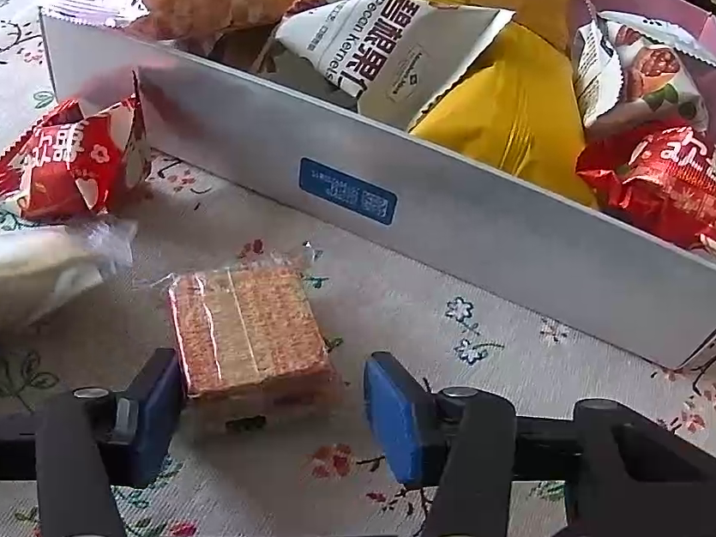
Question: At what distance from the camera does the orange wafer pack located at 246,335 appear? Reply in plain English.
Answer: Estimated at 14.0 centimeters.

Question: How wide does the hand have to open to take the orange wafer pack located at 246,335? Reply in plain English.
Answer: It measures about 3.2 centimeters.

Question: Estimate the camera's range to the box located at 447,208. Reply in plain English.
Answer: Maybe 17.8 centimeters.

Question: Measure the box located at 447,208 to the orange wafer pack located at 246,335, straight line. Reply in plain English.
Answer: Estimated: 7.3 centimeters.

